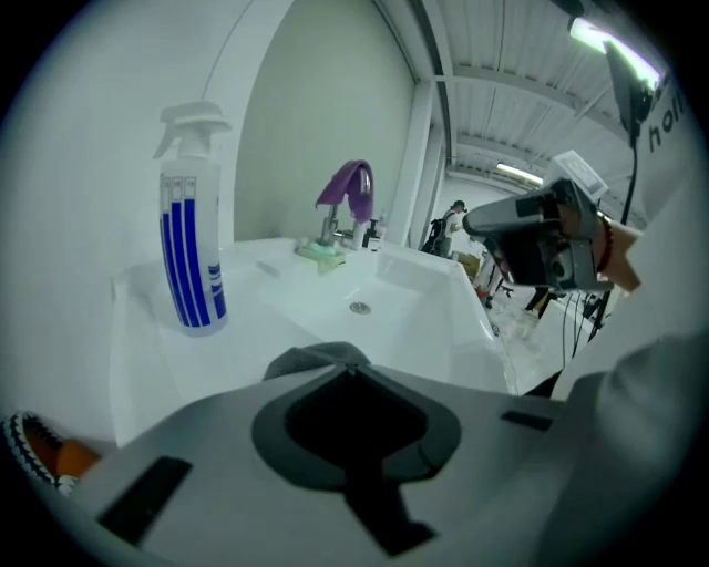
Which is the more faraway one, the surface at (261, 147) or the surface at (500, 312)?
surface at (500, 312)

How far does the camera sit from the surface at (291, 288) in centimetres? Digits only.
35.5

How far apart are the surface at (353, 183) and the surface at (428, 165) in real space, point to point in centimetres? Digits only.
257.1

